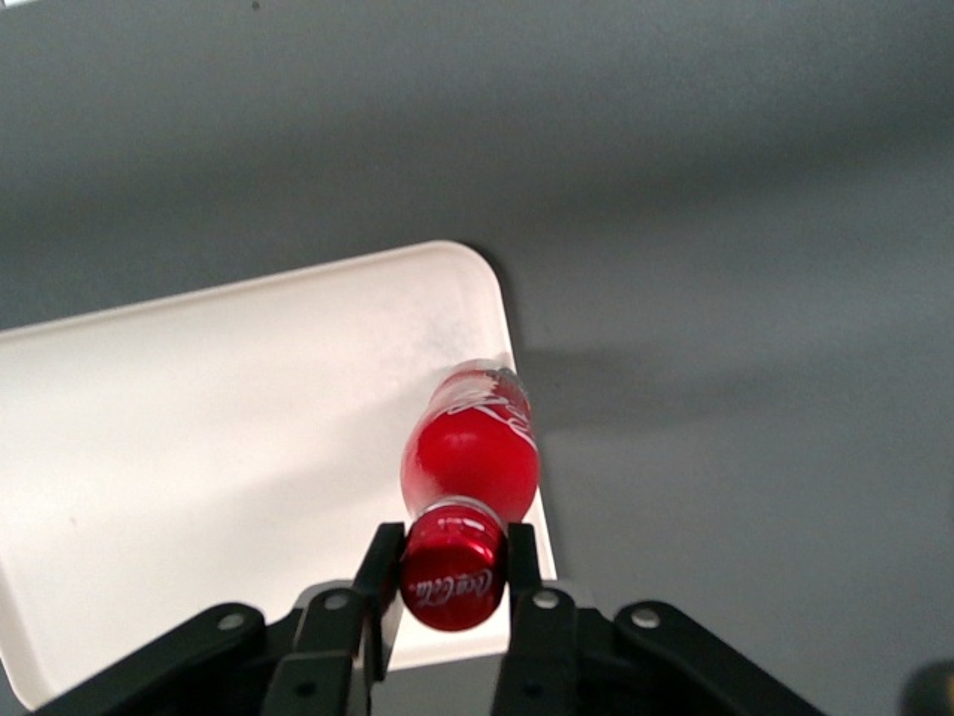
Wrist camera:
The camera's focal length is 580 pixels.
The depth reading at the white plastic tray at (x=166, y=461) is 35.7 centimetres.
